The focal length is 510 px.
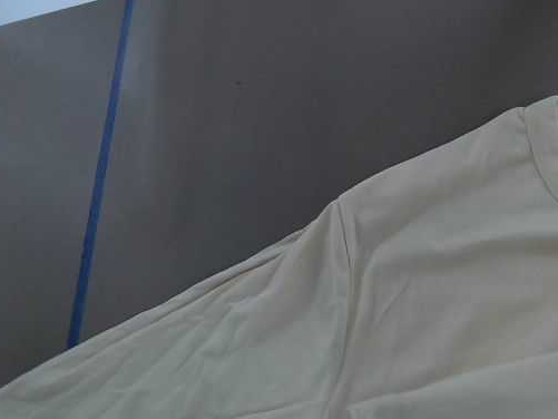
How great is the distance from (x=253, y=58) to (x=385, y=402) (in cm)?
26.2

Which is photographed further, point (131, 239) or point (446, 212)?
point (131, 239)

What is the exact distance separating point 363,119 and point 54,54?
317 mm

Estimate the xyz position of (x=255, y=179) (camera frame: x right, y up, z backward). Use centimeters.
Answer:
(-1.6, 2.1, -36.3)

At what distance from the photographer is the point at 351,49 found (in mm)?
364

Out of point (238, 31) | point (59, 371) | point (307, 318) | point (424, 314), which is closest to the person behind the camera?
point (424, 314)

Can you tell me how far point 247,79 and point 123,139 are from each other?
0.116 m

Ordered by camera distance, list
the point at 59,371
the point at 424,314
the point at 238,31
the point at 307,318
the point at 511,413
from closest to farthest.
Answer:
1. the point at 511,413
2. the point at 424,314
3. the point at 307,318
4. the point at 59,371
5. the point at 238,31

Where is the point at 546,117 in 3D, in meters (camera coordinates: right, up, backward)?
(0.156, 0.054, -0.295)

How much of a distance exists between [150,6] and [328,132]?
220 millimetres

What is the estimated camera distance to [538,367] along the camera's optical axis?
263 millimetres

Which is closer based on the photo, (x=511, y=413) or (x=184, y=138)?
(x=511, y=413)

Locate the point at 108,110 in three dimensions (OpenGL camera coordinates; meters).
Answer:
(-0.144, 0.084, -0.440)

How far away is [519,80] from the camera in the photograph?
12.25 inches

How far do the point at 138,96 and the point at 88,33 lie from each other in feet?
0.334

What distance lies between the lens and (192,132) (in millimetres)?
398

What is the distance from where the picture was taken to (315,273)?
1.067 ft

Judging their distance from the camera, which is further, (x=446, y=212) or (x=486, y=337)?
(x=446, y=212)

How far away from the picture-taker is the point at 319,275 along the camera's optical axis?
1.062 feet

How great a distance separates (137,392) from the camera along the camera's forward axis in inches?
13.70

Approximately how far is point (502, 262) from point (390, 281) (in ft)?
0.209

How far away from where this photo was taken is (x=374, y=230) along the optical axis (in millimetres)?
318

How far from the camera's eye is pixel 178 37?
0.433 meters
